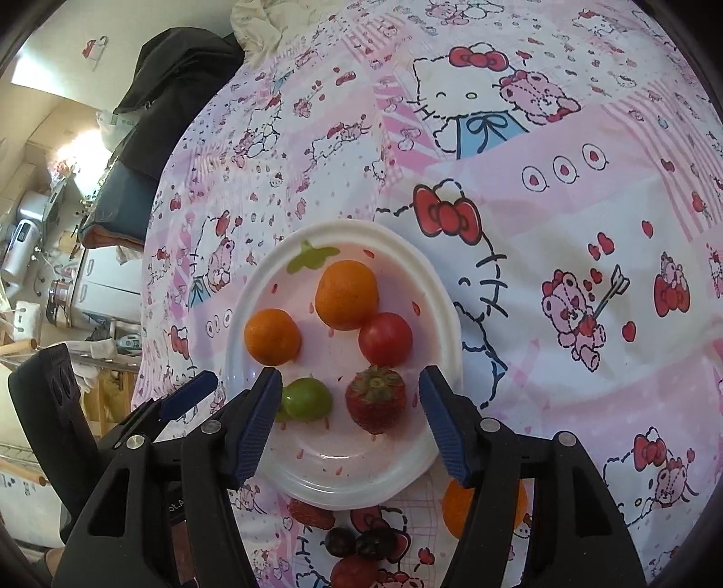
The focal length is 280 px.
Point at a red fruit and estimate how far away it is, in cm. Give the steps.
Pixel: (385, 335)
Edge pixels: (358, 335), (412, 342)
Span in pixels = √((412 - 358)² + (342 - 335)²) = 54 px
True span ≈ 3.1 cm
Distance from the camera = focal length × true span / span in pixels = 280 × 3.1 / 54 = 16.1 cm
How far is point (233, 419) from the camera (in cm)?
8.2
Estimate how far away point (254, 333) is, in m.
0.194
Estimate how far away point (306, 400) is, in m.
0.174
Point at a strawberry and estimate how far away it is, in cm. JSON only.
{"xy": [377, 391], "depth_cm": 13.8}
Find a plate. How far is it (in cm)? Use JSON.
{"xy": [330, 464], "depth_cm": 17.2}
